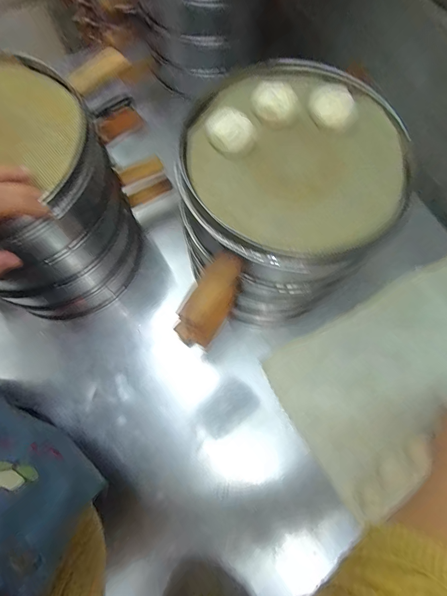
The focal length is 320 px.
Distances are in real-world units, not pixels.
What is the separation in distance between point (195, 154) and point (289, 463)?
1.386ft

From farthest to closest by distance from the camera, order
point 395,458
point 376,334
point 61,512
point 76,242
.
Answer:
point 376,334, point 395,458, point 76,242, point 61,512

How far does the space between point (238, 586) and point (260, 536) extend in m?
0.060

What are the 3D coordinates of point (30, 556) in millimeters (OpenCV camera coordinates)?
(-111, 148, 185)

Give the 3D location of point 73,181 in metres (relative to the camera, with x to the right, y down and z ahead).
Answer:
(-0.146, -0.113, 0.313)

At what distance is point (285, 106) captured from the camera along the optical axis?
33.2 centimetres

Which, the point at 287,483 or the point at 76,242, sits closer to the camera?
the point at 76,242

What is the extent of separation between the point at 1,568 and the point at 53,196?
27.4 cm

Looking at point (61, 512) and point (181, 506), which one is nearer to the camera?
point (61, 512)

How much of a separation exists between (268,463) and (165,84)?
70.5 centimetres

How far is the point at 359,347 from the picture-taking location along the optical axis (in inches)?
20.01

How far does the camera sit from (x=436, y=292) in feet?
1.762

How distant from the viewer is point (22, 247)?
0.317 metres

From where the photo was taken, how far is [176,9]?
526mm

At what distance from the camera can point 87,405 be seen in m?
0.484

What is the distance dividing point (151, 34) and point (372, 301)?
60.8cm

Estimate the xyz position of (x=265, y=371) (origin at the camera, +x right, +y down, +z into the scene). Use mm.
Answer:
(64, 113, 498)

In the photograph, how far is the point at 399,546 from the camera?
26.9cm

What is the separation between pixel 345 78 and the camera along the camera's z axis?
1.129 feet

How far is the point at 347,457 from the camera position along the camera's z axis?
1.500ft

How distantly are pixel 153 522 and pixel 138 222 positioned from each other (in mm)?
467

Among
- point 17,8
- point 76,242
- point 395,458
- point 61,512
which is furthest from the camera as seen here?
point 17,8

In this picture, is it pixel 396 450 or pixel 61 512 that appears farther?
pixel 396 450
